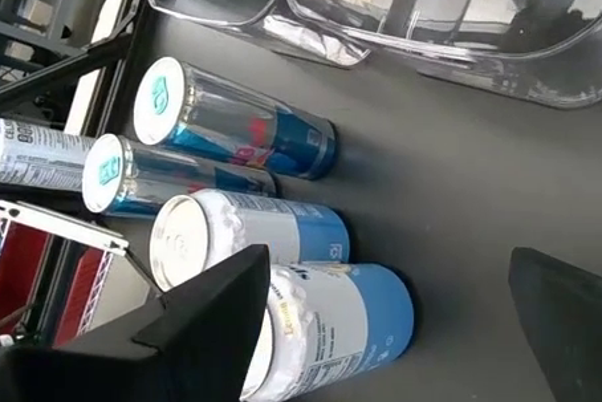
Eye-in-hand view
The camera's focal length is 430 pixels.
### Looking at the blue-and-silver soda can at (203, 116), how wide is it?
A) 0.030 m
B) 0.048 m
B

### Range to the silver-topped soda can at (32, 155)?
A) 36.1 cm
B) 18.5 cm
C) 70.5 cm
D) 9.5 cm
A

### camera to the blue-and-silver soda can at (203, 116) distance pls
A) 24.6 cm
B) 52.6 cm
A

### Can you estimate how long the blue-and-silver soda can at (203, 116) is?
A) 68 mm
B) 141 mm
B

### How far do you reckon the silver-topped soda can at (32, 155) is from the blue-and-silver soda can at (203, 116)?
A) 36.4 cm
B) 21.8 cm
B

